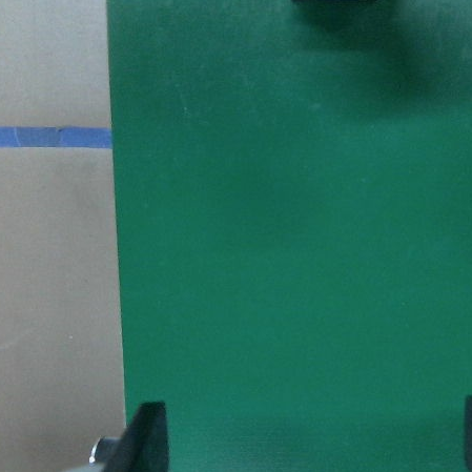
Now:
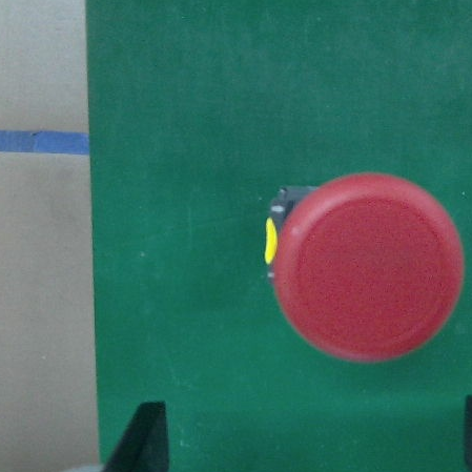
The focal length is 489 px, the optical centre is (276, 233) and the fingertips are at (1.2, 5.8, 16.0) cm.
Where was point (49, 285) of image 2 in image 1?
[75, 269]
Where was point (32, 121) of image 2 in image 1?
[58, 118]
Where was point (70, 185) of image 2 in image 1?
[95, 176]
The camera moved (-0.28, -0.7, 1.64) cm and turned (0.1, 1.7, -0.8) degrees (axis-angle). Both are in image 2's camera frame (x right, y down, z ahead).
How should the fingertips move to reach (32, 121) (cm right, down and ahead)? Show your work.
Same point in image 1: (58, 118)
Lens distortion: small, but the shift is too small to rely on once the turn is undone
Depth ≈ 22.8 cm
Right of the camera = (x - centre x) × depth / focal length = (32 - 276) × 22.8 / 489 = -11.4 cm
Down from the camera = (y - centre y) × depth / focal length = (121 - 233) × 22.8 / 489 = -5.2 cm
From the fingertips = (right, down, depth) - fingertips = (-11.4, -5.2, 22.8) - (1.2, 5.8, 16.0) = (-12.6, -11.0, 6.8) cm
If I closed now, would that point be between the fingertips? no
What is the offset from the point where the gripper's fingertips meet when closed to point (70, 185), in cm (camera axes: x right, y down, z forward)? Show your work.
Same point in image 1: (95, 176)
Lens distortion: small
With the camera's turn undone = (95, 176) rotated by (-0.1, -1.7, 0.8) degrees = (79, 174)
Shift in y = 174 - 185 = -11 px
Pixels from centre = 174 - 233 = -59 px
Depth = (focal length × move down - pixels from centre × move ahead) / shift = (489 × (-0.7) - (-59) × 1.64) / (-11) = (-342.3 - (-96.76)) / (-11) = -245.54 / (-11) = 22.3 cm
Right of the camera = (x - centre x) × depth / focal length = (70 - 276) × 22.3 / 489 = -9.4 cm
Down from the camera = (y - centre y) × depth / focal length = (185 - 233) × 22.3 / 489 = -2.2 cm
From the fingertips = (right, down, depth) - fingertips = (-9.4, -2.2, 22.3) - (1.2, 5.8, 16.0) = (-10.6, -8.0, 6.3) cm
If I closed now, would that point be between the fingertips? no
